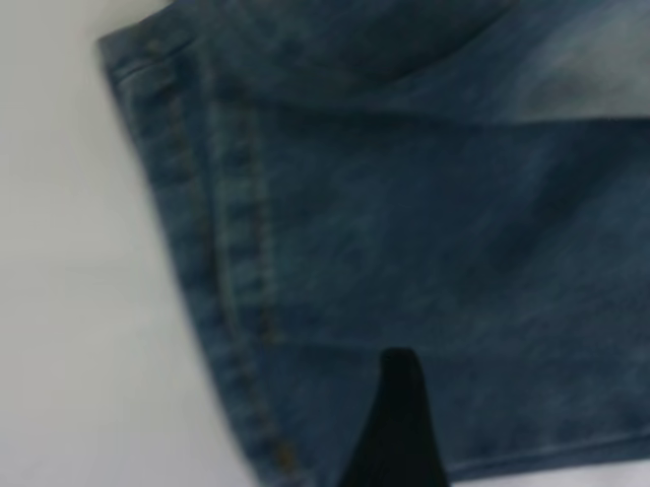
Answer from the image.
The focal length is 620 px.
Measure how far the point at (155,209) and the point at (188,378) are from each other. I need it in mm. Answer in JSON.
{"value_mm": 63}

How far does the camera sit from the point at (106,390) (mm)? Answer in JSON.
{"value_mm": 223}

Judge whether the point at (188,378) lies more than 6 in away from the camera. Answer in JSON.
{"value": true}

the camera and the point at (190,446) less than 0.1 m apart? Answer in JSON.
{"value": false}

